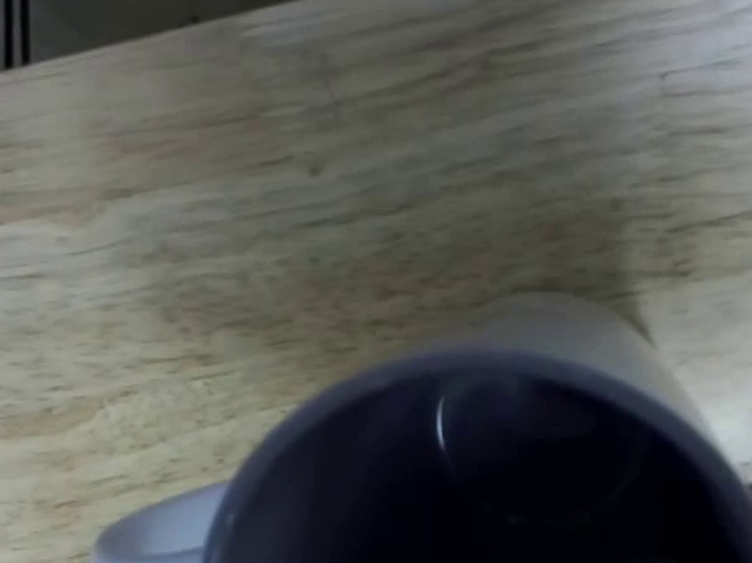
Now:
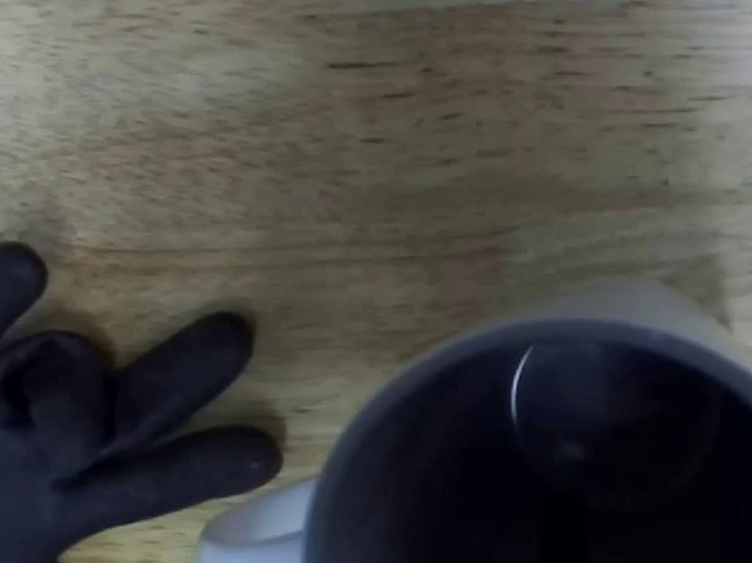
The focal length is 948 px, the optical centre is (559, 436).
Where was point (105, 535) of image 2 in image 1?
out of view
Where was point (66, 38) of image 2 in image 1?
hidden
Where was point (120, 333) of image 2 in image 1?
out of view
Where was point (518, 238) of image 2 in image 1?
out of view
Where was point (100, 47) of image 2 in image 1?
hidden
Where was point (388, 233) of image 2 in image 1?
out of view
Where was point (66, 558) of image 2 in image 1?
out of view
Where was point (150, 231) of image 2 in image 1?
out of view
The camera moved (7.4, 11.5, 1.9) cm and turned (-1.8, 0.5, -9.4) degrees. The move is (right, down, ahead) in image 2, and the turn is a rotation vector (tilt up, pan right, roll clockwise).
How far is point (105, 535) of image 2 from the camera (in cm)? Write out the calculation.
Match in image 1: out of view, so can't triangulate
Estimated depth ~ 29.1 cm
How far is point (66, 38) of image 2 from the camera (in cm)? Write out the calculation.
Match in image 1: hidden, so can't triangulate
Estimated depth ~ 25.1 cm
